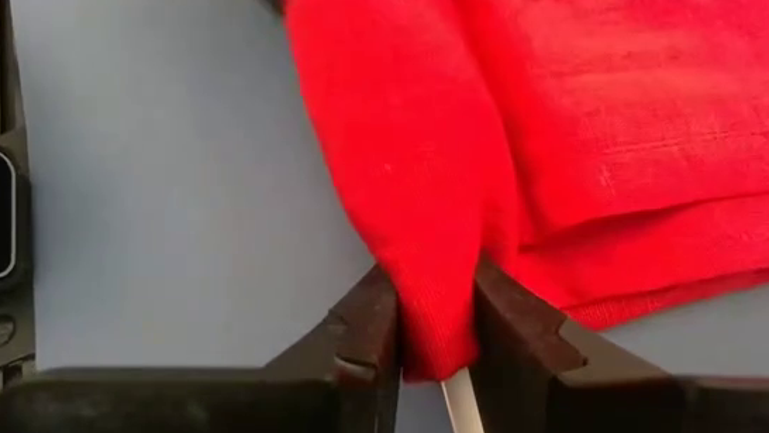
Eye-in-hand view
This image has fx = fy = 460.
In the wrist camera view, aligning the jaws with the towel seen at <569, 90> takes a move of 0.040 meters right and 0.038 meters up.
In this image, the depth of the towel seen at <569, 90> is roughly 0.128 meters.
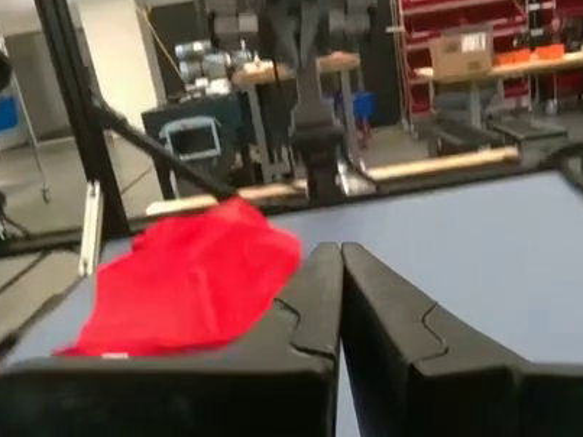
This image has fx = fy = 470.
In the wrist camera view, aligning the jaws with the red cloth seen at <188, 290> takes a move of 0.134 meters left and 0.240 meters down.
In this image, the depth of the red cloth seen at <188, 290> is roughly 0.515 meters.
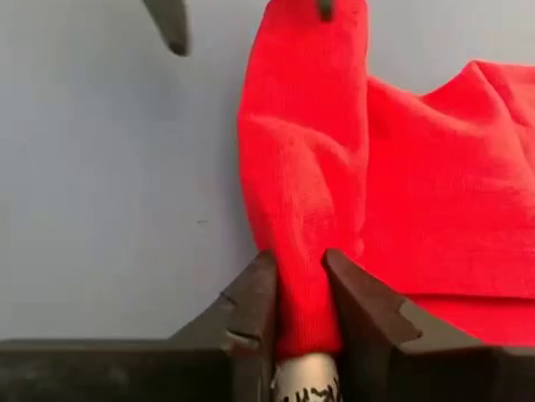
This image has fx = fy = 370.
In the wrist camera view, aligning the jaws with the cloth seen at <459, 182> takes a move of 0.057 meters right and 0.016 meters up.
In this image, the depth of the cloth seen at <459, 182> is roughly 0.129 meters.
